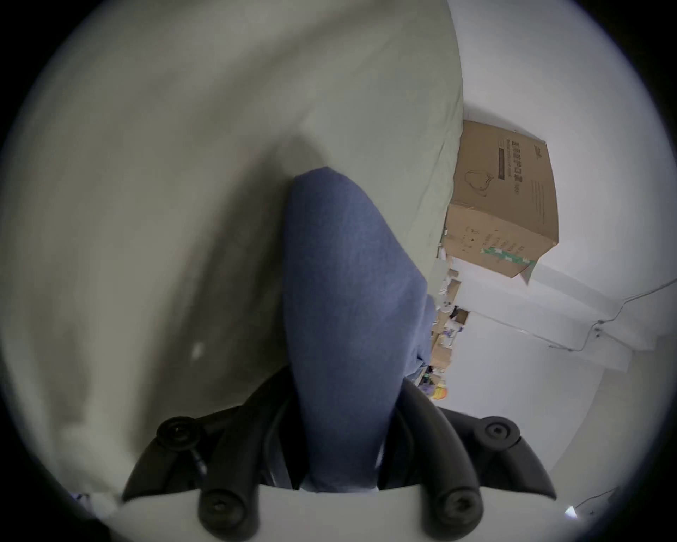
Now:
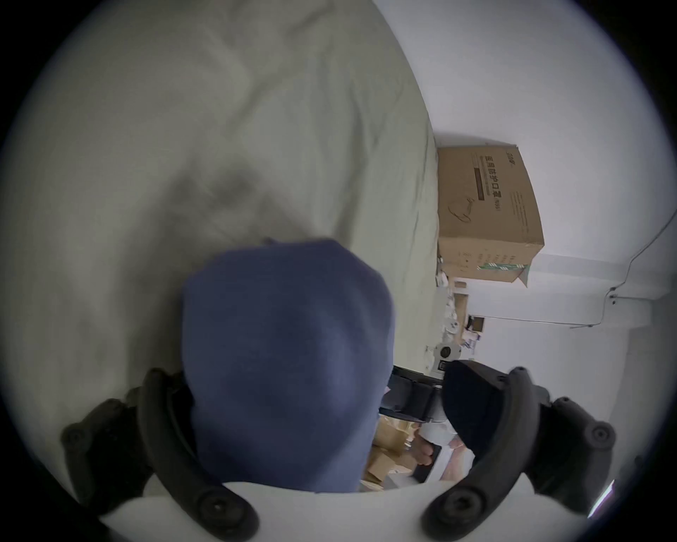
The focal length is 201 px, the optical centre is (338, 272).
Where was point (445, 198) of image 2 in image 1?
[463, 167]
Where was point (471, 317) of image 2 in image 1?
[457, 307]
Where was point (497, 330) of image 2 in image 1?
[479, 329]
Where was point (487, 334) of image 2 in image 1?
[468, 329]
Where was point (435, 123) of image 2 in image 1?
[467, 93]
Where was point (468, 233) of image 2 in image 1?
[482, 207]
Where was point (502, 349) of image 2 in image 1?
[480, 347]
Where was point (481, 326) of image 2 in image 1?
[464, 319]
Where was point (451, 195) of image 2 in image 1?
[470, 166]
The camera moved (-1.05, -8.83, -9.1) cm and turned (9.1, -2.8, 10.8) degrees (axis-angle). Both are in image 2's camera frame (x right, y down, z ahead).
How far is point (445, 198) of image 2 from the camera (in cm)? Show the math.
Same point in image 1: (463, 167)
Lens distortion: too large to triangulate
Estimated depth ≈ 80.8 cm
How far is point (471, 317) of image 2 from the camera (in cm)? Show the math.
Same point in image 1: (457, 307)
Lens distortion: too large to triangulate
Estimated depth ≈ 235.5 cm
